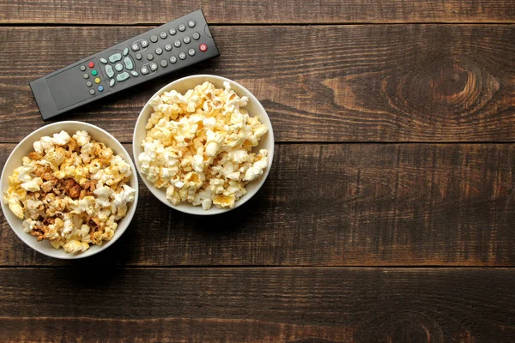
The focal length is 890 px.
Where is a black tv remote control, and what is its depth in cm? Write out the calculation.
Location: (126, 64)
Edge pixels: (37, 100), (209, 32)
Apparent span = sqrt((209 - 37)^2 + (100 - 32)^2) = 185 px
Physical span: about 19.3 cm
Depth = focal length * physical span / apparent span = 890 * 19.3 / 185 = 92.8 cm
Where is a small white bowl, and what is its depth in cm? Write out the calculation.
Location: (252, 111)
Edge pixels: (132, 148), (273, 131)
Apparent span = sqrt((273 - 132)^2 + (148 - 131)^2) = 142 px
Physical span: about 14.4 cm
Depth = focal length * physical span / apparent span = 890 * 14.4 / 142 = 90.3 cm
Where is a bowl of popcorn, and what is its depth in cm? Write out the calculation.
Location: (202, 145)
Edge pixels: (136, 126), (271, 162)
Apparent span = sqrt((271 - 136)^2 + (162 - 126)^2) = 140 px
Physical span: about 14.1 cm
Depth = focal length * physical span / apparent span = 890 * 14.1 / 140 = 89.6 cm
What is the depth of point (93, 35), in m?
0.94
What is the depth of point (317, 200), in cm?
95.3
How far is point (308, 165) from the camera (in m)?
0.95
